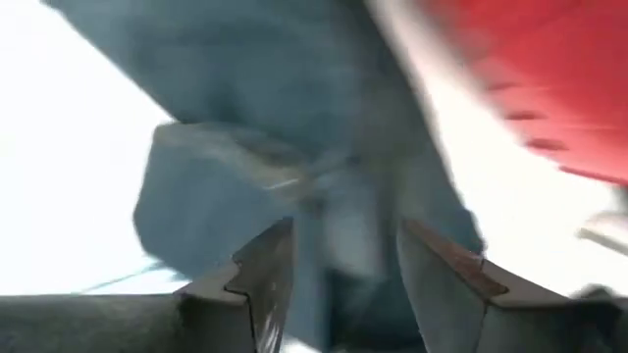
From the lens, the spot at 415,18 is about 291 millimeters away.
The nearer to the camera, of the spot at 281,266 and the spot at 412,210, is the spot at 281,266.
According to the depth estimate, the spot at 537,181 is 306 millimeters from the camera.
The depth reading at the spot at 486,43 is 230 millimeters.
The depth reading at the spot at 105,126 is 322 millimeters.
